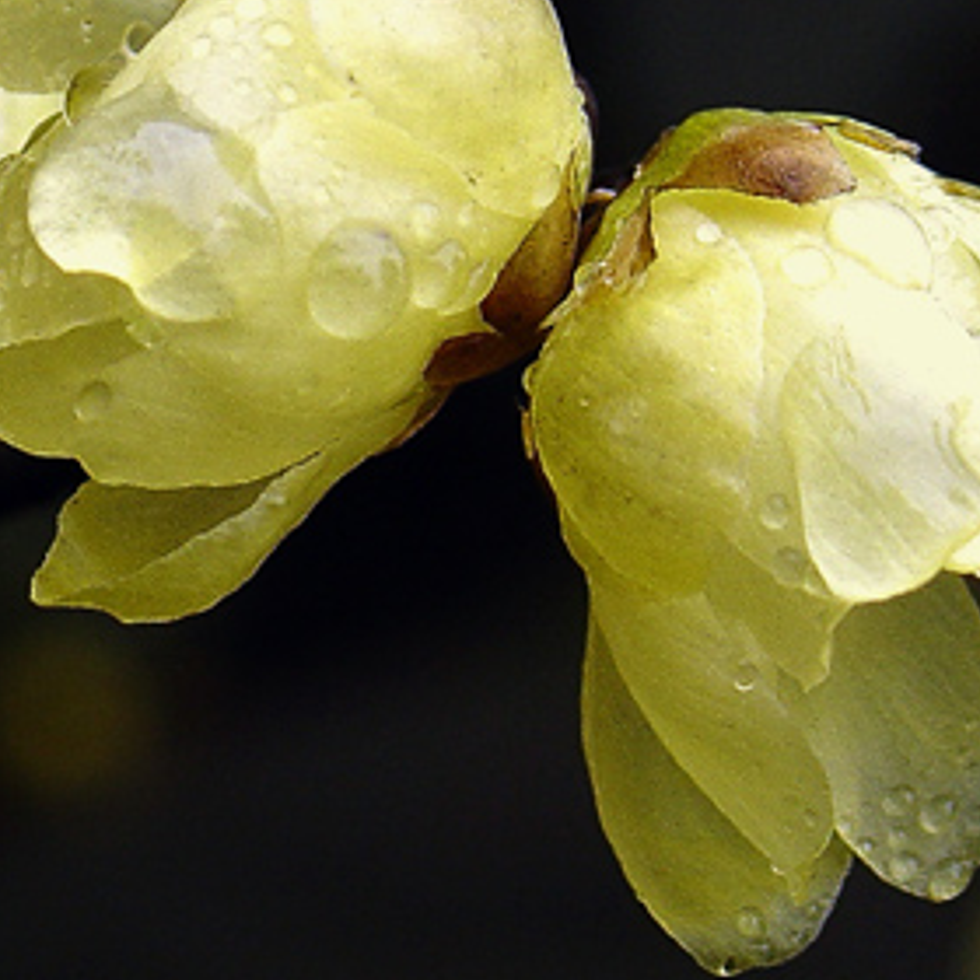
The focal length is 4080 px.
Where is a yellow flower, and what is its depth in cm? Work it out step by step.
Pixel: (852, 505)
Opposite edges: (747, 967), (936, 176)
Apparent span = √((936 - 747)² + (967 - 176)²) = 813 px
Physical span ≈ 2.0 cm
Depth = focal length × physical span / apparent span = 4080 × 2.0 / 813 = 10.0 cm
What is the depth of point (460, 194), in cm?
9.8
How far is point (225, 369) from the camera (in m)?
0.10
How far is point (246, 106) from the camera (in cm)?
9.6
